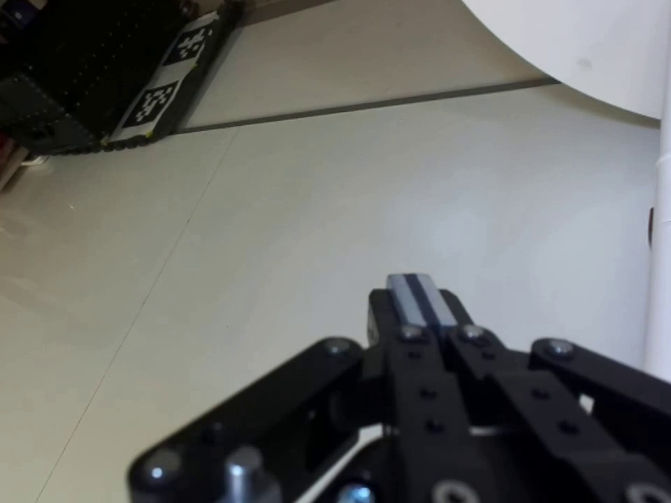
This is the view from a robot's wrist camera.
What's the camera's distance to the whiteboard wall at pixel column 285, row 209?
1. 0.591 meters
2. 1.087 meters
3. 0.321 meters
2
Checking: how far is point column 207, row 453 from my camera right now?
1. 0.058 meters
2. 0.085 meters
2
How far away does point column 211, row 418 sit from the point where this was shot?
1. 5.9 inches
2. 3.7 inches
2
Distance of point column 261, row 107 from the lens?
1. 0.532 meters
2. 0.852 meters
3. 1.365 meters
3
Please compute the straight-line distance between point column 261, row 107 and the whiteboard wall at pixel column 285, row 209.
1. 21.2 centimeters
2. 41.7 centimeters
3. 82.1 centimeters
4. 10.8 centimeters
2
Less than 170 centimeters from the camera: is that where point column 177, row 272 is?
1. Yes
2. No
1
